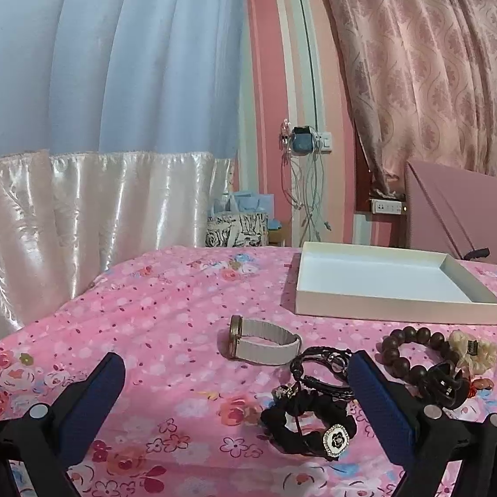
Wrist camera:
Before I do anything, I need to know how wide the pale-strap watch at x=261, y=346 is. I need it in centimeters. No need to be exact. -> 7 centimeters.
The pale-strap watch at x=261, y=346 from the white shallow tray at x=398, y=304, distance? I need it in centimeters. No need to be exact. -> 18 centimeters.
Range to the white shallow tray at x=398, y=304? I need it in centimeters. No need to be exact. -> 29 centimeters.
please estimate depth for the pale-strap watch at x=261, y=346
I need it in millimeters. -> 246 millimeters.
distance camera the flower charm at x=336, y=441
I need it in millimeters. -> 153 millimeters.
